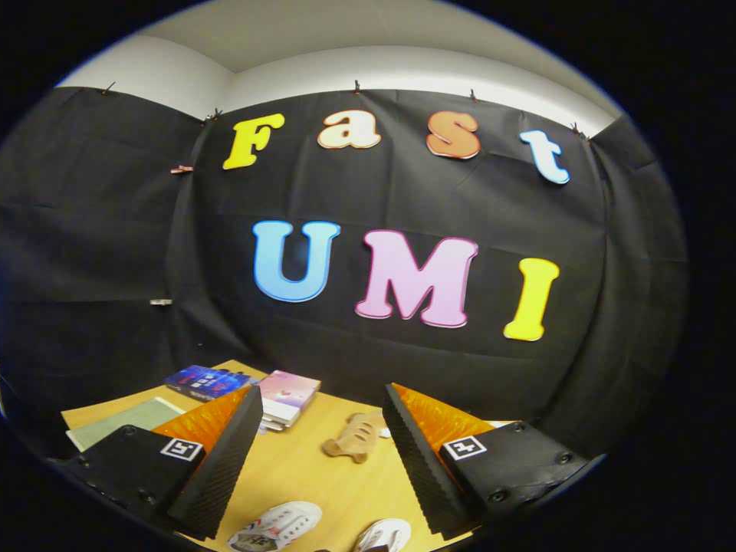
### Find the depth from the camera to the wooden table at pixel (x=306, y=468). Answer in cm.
38.9 cm.

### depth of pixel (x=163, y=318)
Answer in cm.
Maybe 87.0 cm.

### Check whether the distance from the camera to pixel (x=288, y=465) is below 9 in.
No

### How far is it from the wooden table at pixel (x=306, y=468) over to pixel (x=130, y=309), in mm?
My estimate is 996 mm.

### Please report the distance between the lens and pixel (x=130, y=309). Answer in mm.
Around 702 mm.

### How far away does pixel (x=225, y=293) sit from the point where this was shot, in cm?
The depth is 92.2 cm.

